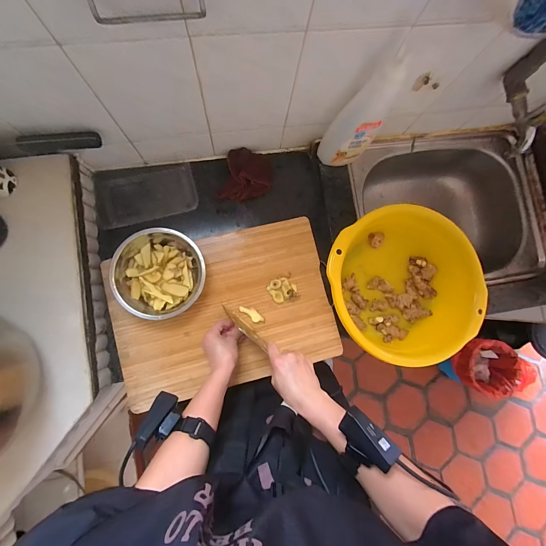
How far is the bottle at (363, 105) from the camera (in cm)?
49.6
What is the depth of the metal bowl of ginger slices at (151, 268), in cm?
53.4
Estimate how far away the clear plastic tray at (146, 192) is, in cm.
58.3
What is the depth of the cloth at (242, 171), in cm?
60.6
